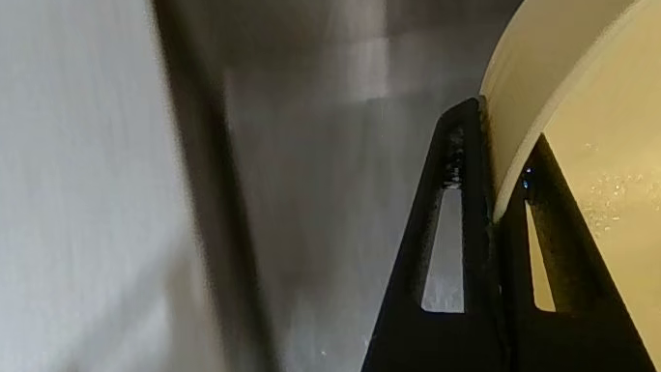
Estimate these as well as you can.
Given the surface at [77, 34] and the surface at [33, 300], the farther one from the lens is the surface at [77, 34].
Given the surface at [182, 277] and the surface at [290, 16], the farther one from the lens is the surface at [290, 16].
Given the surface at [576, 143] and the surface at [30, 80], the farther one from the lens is the surface at [30, 80].
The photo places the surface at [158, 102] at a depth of 0.343 meters.
